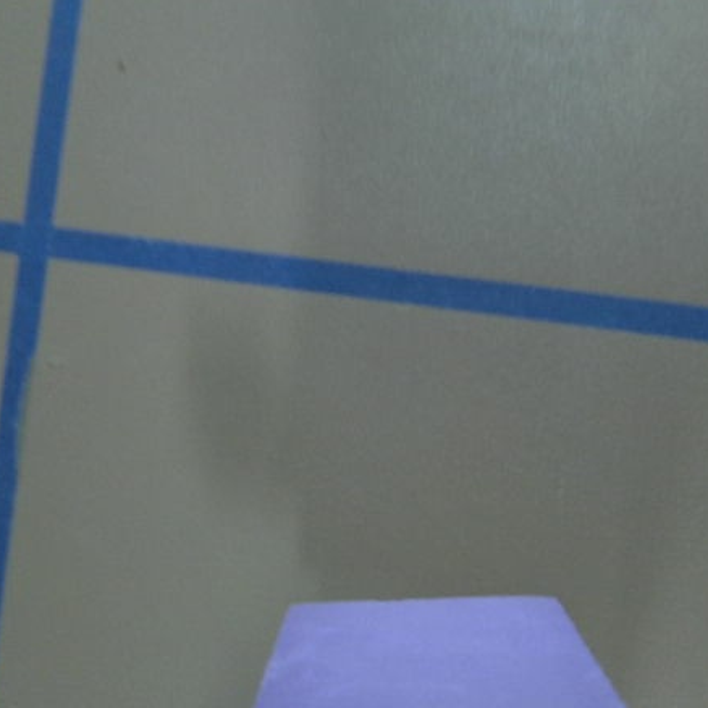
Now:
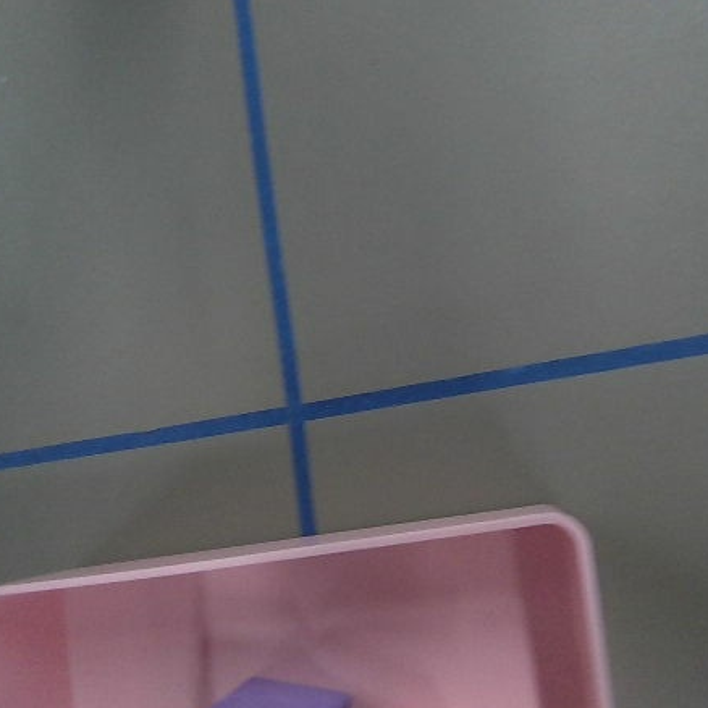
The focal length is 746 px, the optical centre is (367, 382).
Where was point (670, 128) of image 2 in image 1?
out of view
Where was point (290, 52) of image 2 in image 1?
out of view
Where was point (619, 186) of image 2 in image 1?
out of view
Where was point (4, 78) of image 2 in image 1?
out of view
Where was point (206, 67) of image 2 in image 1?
out of view
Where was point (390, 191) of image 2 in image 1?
out of view
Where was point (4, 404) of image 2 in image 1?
out of view
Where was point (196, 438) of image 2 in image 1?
out of view
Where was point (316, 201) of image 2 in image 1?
out of view
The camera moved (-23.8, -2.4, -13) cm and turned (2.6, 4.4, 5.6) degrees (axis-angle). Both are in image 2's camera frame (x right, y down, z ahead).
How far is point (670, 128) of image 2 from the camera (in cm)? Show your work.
Same point in image 1: out of view, so can't triangulate
Estimated depth ~ 39.4 cm
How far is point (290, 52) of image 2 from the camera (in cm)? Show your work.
Same point in image 1: out of view, so can't triangulate
Estimated depth ~ 41.5 cm
